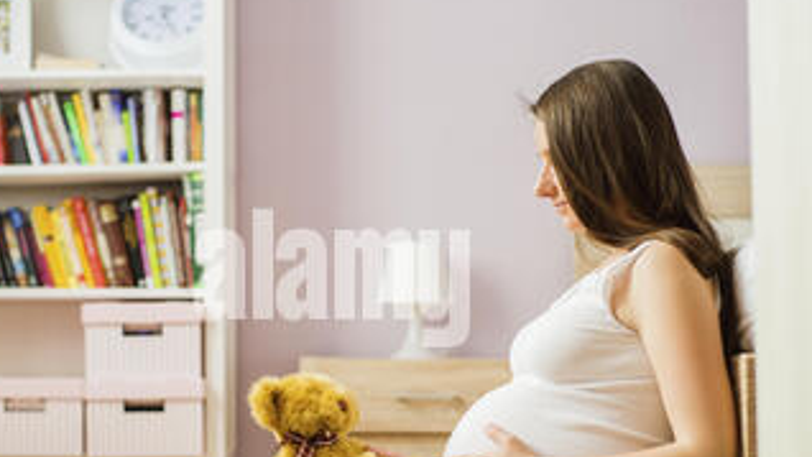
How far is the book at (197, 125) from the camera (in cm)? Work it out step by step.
Endpoints: (196, 89), (196, 161)
Real span ≈ 18.8 cm
Apparent span = 161 - 89 = 72 px
Focal length ≈ 1050 px
Distance = focal length · real span / apparent span = 1050 · 18.8 / 72 = 274.2 cm
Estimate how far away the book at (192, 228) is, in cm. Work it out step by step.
Endpoints: (194, 171), (194, 283)
Real span ≈ 29.0 cm
Apparent span = 283 - 171 = 112 px
Distance = focal length · real span / apparent span = 1050 · 29.0 / 112 = 271.9 cm
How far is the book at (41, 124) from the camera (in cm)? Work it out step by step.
Endpoints: (33, 94), (52, 163)
Real span ≈ 18.9 cm
Apparent span = √((52 - 33)² + (163 - 94)²) = 72 px
Distance = focal length · real span / apparent span = 1050 · 18.9 / 72 = 275.6 cm
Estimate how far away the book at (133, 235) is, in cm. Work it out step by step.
Endpoints: (126, 197), (138, 286)
Real span ≈ 23.7 cm
Apparent span = √((138 - 126)² + (286 - 197)²) = 90 px
Distance = focal length · real span / apparent span = 1050 · 23.7 / 90 = 276.5 cm
